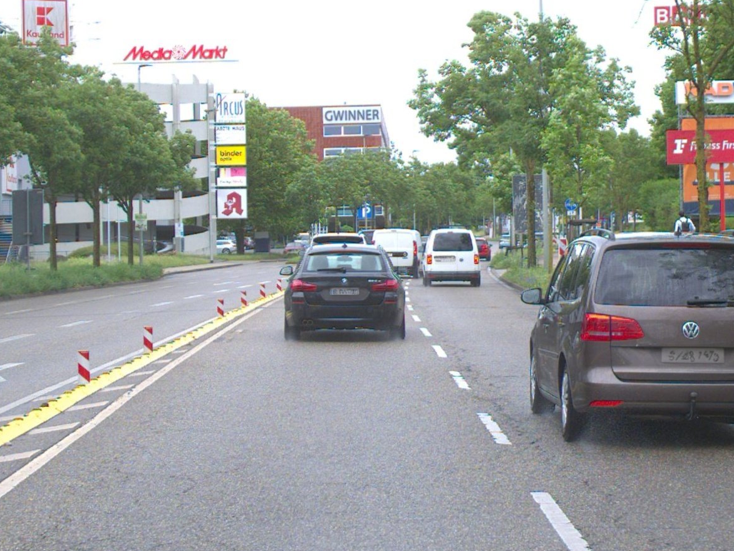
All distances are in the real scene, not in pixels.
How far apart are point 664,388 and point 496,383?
788cm

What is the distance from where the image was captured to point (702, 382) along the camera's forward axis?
15202 mm

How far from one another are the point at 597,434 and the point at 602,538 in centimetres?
423

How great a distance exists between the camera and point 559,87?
62152 mm

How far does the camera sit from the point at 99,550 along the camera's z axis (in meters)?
11.1

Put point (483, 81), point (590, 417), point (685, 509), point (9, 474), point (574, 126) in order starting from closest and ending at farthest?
point (685, 509) → point (9, 474) → point (590, 417) → point (574, 126) → point (483, 81)

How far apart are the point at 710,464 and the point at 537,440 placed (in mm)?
2073

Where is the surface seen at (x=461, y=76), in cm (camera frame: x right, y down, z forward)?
(315, -655, 7098)

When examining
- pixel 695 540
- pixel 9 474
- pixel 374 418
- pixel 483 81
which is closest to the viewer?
pixel 695 540

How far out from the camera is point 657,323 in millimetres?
15235

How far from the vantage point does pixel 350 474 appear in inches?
575

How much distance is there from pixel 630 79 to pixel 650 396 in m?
46.9

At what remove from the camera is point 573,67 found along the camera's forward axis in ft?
203

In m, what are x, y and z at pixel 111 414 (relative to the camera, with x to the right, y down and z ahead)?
(-2.31, 1.25, 19.40)

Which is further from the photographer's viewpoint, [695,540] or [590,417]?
[590,417]

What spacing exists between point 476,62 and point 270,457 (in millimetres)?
55849

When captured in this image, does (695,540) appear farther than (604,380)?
No

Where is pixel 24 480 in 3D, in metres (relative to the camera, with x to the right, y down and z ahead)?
(-2.29, 1.36, 14.35)

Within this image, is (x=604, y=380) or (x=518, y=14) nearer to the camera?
(x=604, y=380)

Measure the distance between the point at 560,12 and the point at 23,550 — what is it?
172 feet

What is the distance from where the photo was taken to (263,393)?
2191 centimetres

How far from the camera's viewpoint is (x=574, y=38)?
2429 inches

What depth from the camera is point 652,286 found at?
15.6 meters
